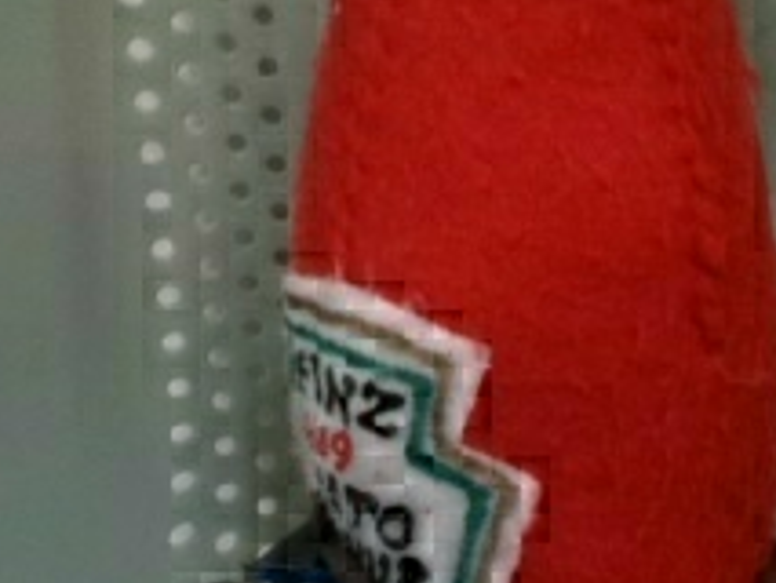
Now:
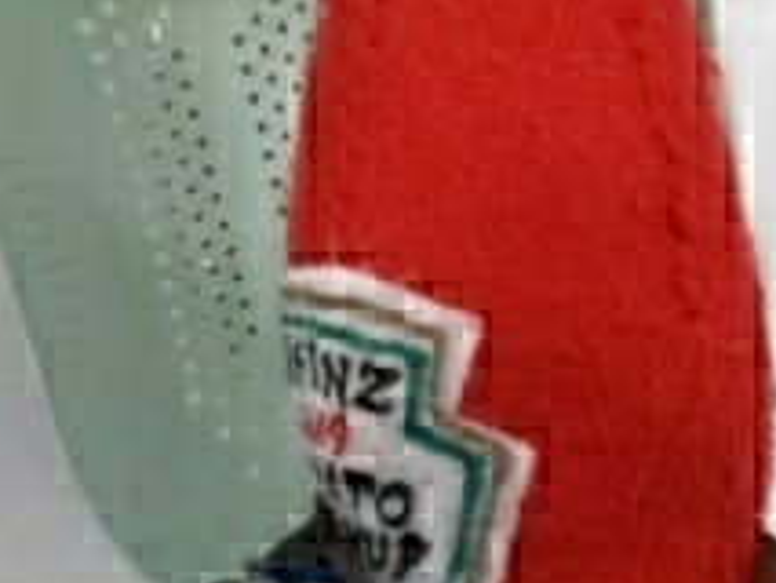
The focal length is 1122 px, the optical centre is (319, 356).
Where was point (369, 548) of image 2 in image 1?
moved
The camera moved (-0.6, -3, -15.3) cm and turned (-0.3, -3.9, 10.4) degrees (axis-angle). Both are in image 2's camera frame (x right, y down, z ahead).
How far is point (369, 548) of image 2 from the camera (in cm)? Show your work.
Match in image 1: it moved, so can't triangulate
Depth ≈ 14.2 cm
